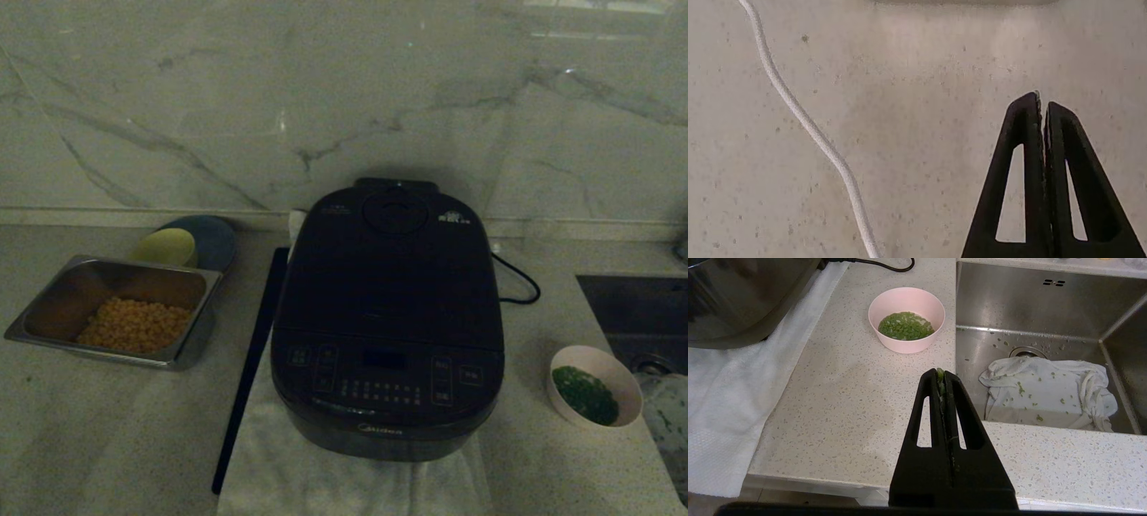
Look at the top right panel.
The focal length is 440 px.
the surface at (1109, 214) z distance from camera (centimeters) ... 9
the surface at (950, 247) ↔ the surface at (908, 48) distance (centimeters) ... 19
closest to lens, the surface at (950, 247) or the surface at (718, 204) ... surface at (950, 247)
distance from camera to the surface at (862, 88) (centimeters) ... 38
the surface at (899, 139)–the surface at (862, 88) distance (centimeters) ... 6
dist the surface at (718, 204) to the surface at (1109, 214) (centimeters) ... 32
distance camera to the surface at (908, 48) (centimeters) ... 40
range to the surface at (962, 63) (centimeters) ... 38
